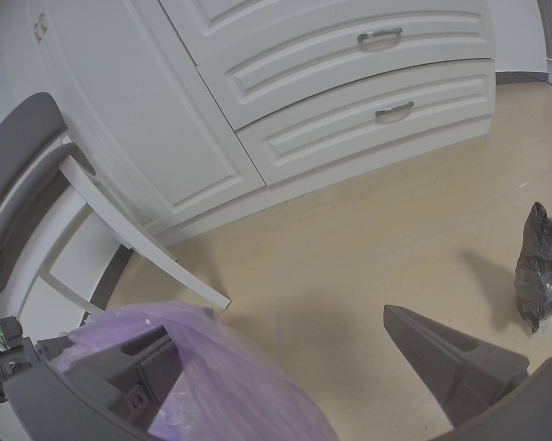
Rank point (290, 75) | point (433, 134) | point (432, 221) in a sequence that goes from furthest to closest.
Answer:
1. point (433, 134)
2. point (290, 75)
3. point (432, 221)

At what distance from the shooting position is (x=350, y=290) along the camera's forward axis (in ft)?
0.997

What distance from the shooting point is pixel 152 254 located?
296mm

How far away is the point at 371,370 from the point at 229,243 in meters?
0.496

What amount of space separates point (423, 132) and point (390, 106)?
0.473ft

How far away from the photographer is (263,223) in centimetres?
57.1

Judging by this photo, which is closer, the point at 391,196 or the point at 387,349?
the point at 387,349

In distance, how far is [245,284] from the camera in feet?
1.422

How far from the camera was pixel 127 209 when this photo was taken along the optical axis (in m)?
0.618

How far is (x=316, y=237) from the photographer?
429mm

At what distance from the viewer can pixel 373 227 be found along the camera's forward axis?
1.214 feet

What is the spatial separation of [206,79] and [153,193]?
403 millimetres

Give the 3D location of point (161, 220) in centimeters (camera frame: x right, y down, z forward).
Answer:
(-44.3, 0.2, 65.4)

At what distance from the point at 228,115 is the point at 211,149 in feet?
0.346

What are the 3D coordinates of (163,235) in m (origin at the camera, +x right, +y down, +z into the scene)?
(-0.474, 0.063, 0.722)

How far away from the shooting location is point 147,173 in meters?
0.517

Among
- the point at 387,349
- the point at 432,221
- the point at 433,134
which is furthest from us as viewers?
the point at 433,134

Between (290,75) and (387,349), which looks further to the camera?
(290,75)

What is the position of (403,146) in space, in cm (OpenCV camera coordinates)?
(36.3, -21.6, 43.6)

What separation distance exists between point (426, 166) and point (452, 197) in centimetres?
14.1

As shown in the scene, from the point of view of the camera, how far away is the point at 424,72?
0.284m

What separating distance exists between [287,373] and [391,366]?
16.5cm

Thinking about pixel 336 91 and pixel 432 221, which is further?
pixel 336 91
